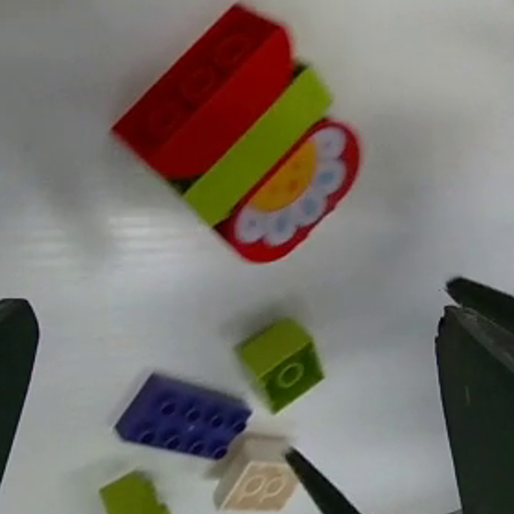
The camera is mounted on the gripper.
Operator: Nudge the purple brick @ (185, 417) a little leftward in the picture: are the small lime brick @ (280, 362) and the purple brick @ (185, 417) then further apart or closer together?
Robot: Further apart.
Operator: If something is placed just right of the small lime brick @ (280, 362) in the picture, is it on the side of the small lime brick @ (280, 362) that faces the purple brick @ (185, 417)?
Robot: No.
